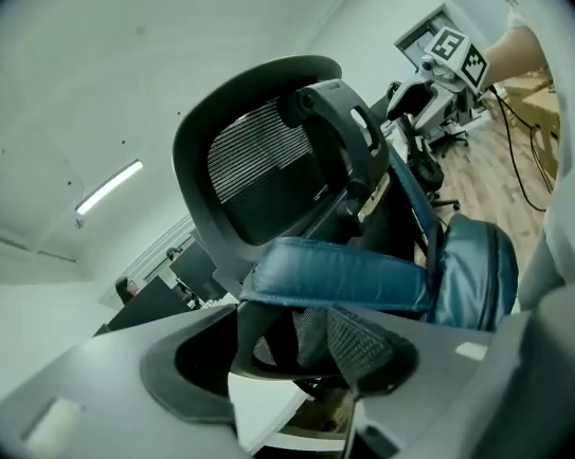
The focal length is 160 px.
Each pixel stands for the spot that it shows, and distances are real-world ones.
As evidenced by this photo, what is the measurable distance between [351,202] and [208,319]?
0.16 meters

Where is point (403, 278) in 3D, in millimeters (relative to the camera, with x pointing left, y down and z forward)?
(-133, 56, 155)

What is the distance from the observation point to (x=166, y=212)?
7.927ft

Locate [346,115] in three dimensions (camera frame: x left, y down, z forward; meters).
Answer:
(-0.051, -0.097, 0.116)

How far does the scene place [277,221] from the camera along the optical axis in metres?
0.18

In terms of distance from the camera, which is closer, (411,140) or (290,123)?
(290,123)

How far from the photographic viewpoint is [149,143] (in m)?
1.92

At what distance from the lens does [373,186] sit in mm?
151

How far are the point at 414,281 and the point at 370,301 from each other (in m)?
0.07

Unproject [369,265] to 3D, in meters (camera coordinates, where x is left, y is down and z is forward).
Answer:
(-0.082, 0.037, 0.149)

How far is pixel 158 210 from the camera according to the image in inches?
91.44

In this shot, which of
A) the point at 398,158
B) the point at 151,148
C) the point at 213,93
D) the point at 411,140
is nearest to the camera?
the point at 213,93

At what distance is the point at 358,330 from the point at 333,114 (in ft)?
0.50

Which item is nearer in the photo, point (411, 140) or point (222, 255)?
point (222, 255)

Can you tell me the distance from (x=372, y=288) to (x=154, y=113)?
3006mm

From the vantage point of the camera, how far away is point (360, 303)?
5.52 inches

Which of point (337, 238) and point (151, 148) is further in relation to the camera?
point (151, 148)

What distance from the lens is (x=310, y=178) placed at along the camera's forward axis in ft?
0.62

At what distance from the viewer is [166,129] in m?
1.99

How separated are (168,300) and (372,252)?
1.03m

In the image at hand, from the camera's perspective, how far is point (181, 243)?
257.6cm

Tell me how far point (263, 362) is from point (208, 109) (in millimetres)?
281

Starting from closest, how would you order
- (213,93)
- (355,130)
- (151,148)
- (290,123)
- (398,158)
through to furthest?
(213,93)
(355,130)
(290,123)
(398,158)
(151,148)
